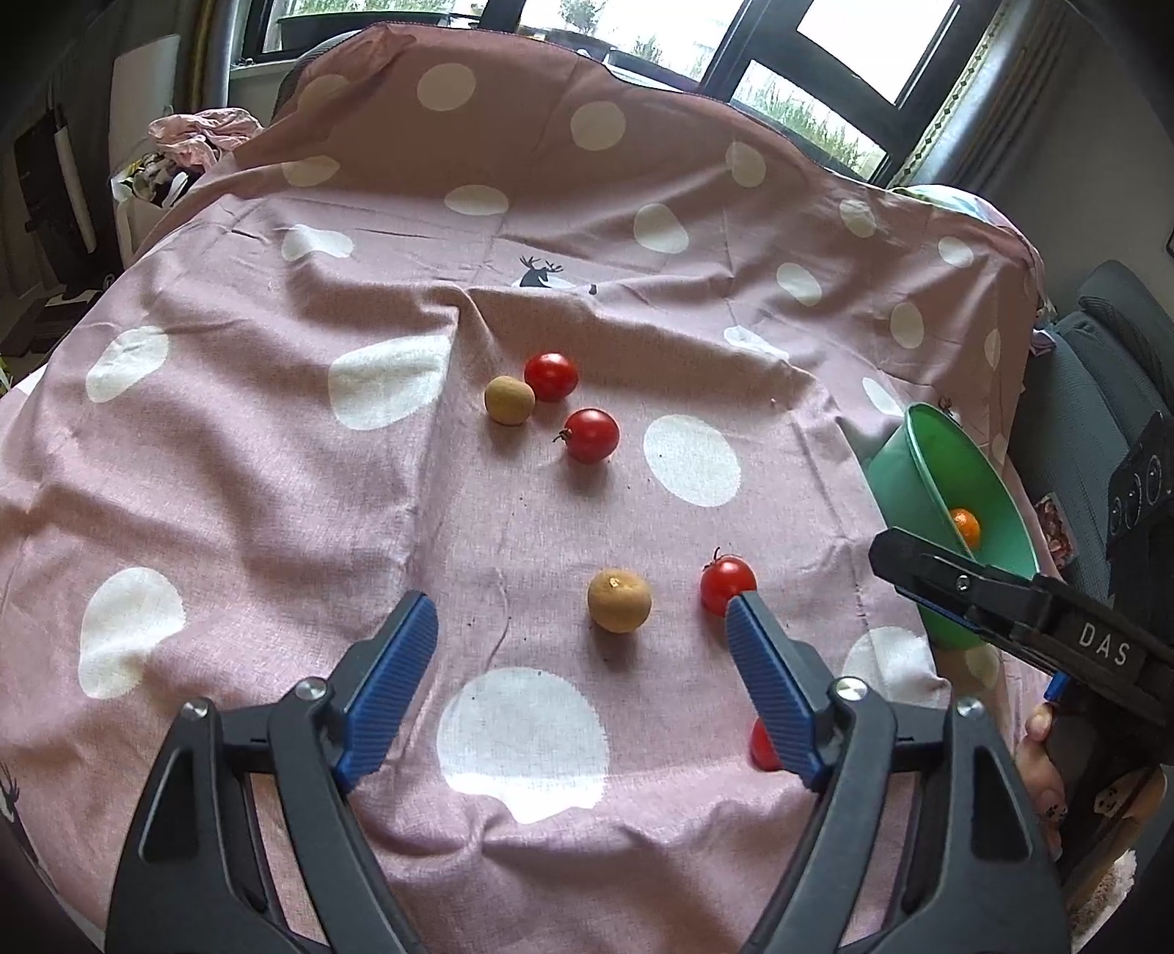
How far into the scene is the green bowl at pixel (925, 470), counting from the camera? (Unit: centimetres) 21.8cm, roughly.
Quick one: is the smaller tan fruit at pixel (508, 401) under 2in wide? Yes.
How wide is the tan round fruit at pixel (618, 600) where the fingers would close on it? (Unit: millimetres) It measures about 27mm.
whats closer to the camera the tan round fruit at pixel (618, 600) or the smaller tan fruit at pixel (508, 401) The tan round fruit.
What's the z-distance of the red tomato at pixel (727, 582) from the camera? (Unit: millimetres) The red tomato at pixel (727, 582) sits about 198mm away.
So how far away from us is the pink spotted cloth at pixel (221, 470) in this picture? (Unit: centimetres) The pink spotted cloth at pixel (221, 470) sits about 15.6cm away.
